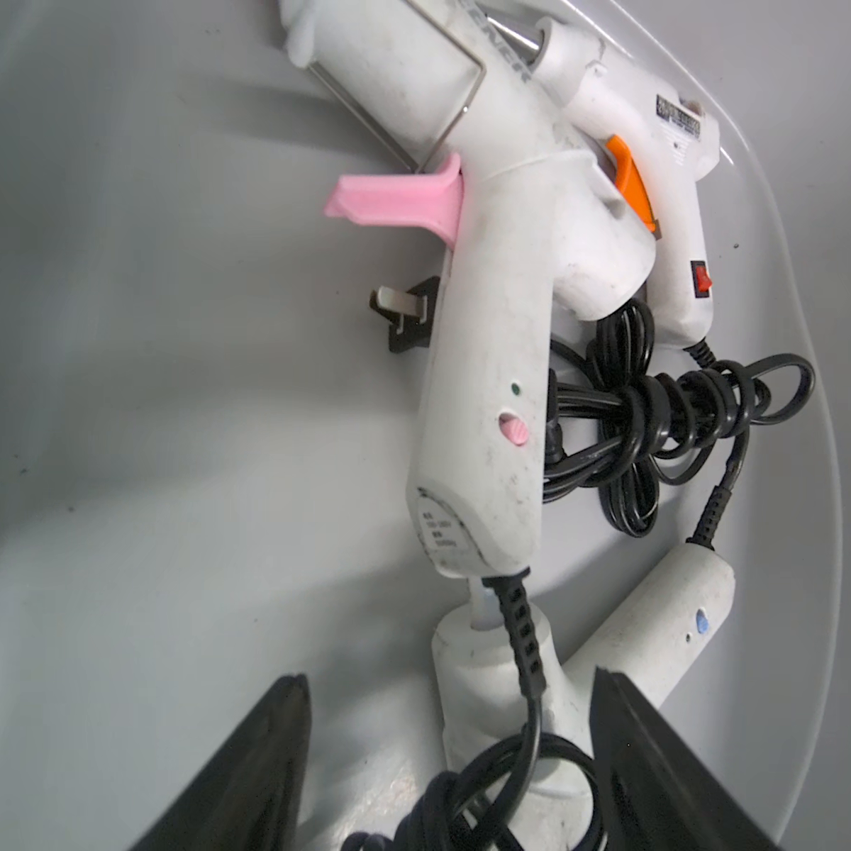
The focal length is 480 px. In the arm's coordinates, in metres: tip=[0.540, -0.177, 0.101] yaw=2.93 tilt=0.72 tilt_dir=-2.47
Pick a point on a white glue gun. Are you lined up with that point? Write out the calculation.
White glue gun: at (538, 225)
Where the gripper would land, going straight down: (346, 603)
Offset right in the image: about 0.045 m
Offset up in the image: about 0.110 m
Image right, in the arm's axes = (cos(yaw), sin(yaw)) = (cos(2.93), sin(2.93)) = (-0.978, 0.210)
Image up, in the arm's axes = (-sin(yaw), cos(yaw)) = (-0.210, -0.978)
Move = offset right * image right + offset up * image up = 0.045 * (-0.978, 0.210) + 0.110 * (-0.210, -0.978) = (-0.067, -0.098) m
New position = tip + move = (0.540, -0.177) + (-0.067, -0.098) = (0.473, -0.275) m
Distance to move = sqrt((-0.067)^2 + (-0.098)^2) = 0.119 m
Lined up (within 0.02 m)? 0.119 >= 0.02, so no
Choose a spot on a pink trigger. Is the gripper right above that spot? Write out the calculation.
Pink trigger: at (373, 199)
Where the gripper would land, going straight down: (346, 603)
Offset right in the image: about -0.006 m, after correcting for the viewing angle (in raw pixels, the point is right of the landing spot)
Offset up in the image: about 0.107 m
Image right, in the arm's axes = (cos(yaw), sin(yaw)) = (cos(2.93), sin(2.93)) = (-0.978, 0.210)
Image up, in the arm's axes = (-sin(yaw), cos(yaw)) = (-0.210, -0.978)
Move = offset right * image right + offset up * image up = -0.006 * (-0.978, 0.210) + 0.107 * (-0.210, -0.978) = (-0.017, -0.106) m
New position = tip + move = (0.540, -0.177) + (-0.017, -0.106) = (0.523, -0.283) m
Distance to move = sqrt((-0.017)^2 + (-0.106)^2) = 0.107 m
Lined up (within 0.02 m)? 0.107 >= 0.02, so no
